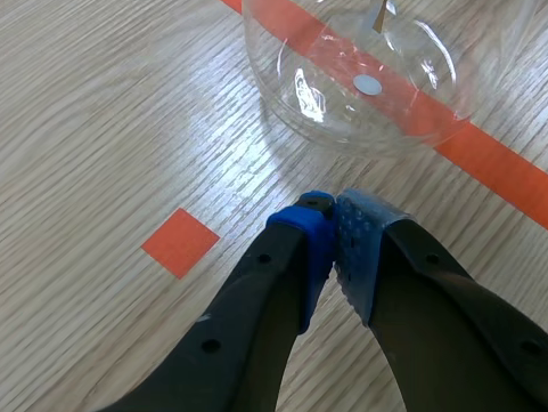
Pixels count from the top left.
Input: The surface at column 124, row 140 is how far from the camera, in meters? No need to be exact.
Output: 0.18
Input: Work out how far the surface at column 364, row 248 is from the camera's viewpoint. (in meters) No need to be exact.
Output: 0.13
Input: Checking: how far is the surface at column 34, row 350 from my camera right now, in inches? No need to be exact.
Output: 6
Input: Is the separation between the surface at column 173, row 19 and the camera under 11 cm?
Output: No
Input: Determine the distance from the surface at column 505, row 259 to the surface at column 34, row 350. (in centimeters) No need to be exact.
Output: 16
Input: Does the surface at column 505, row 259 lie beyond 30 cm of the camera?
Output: No
